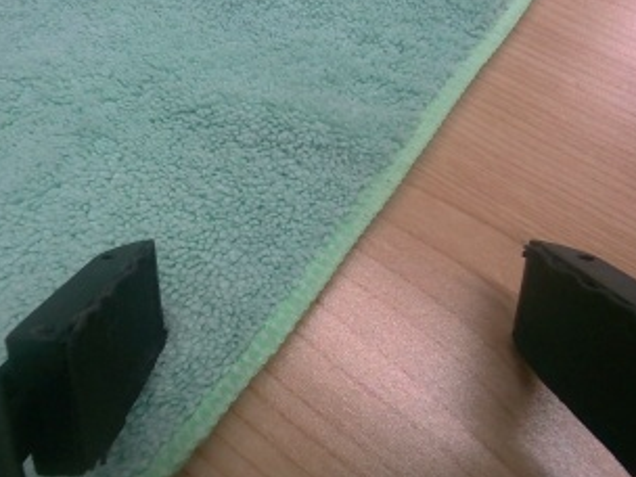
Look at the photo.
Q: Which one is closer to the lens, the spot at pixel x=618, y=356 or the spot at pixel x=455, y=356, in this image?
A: the spot at pixel x=618, y=356
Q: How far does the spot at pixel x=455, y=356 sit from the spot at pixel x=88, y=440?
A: 0.07 m
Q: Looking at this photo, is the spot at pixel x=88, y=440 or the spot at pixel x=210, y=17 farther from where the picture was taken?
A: the spot at pixel x=210, y=17
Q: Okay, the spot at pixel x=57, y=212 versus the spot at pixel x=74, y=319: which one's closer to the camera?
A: the spot at pixel x=74, y=319
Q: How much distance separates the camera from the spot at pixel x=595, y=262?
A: 0.08 m
